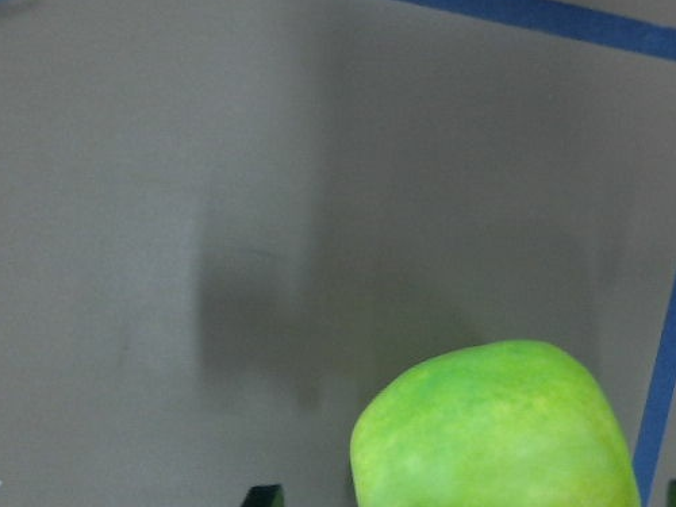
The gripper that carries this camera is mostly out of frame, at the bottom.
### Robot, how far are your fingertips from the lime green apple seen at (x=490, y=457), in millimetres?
Approximately 21 mm

